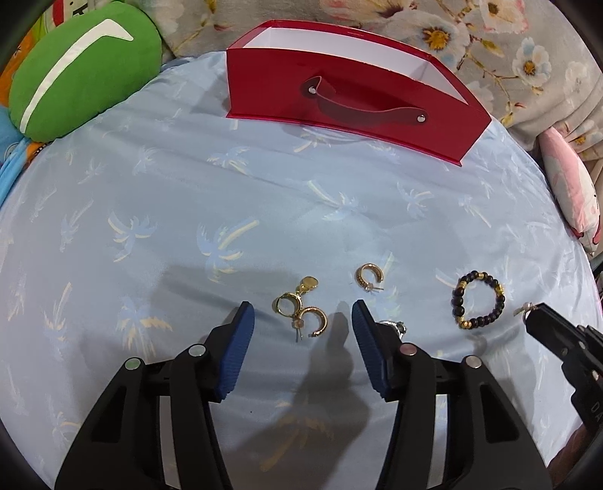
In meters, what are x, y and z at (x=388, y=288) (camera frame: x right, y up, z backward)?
(0.059, -0.029, -0.146)

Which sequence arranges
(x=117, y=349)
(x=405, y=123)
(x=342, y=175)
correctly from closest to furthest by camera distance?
(x=117, y=349) → (x=342, y=175) → (x=405, y=123)

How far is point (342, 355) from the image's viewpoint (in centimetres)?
11.9

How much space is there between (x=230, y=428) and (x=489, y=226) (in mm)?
307

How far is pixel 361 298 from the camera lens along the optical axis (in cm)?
14.0

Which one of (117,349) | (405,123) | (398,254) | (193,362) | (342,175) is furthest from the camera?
(405,123)

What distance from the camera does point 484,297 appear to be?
15.2 centimetres

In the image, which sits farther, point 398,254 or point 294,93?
point 294,93

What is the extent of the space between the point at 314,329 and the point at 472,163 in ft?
1.186

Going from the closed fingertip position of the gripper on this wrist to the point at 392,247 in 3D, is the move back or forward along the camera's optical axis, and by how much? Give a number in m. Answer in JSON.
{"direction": "forward", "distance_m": 0.035}

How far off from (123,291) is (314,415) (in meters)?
0.138

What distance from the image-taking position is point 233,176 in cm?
18.2

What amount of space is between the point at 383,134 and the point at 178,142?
23.6 cm

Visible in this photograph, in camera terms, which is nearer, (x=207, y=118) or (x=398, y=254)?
(x=398, y=254)

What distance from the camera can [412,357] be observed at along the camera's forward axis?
67mm

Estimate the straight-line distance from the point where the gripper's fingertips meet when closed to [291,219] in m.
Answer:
0.064

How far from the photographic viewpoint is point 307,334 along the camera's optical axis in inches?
4.85

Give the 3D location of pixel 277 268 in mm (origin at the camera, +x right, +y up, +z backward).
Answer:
(-15, -15, -143)

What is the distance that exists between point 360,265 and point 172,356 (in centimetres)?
13.1

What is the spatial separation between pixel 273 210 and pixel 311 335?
93mm

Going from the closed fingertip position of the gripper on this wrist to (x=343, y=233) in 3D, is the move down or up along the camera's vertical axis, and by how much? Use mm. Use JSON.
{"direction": "up", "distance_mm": 43}

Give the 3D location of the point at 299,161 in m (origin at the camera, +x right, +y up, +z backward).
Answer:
(-0.002, 0.076, -0.204)

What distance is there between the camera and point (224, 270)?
0.137 meters

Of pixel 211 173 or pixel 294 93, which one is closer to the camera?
pixel 211 173

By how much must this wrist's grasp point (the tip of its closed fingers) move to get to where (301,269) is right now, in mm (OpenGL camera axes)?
(0, 19, -15)

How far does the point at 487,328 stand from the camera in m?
0.136

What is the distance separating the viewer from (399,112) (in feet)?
0.682
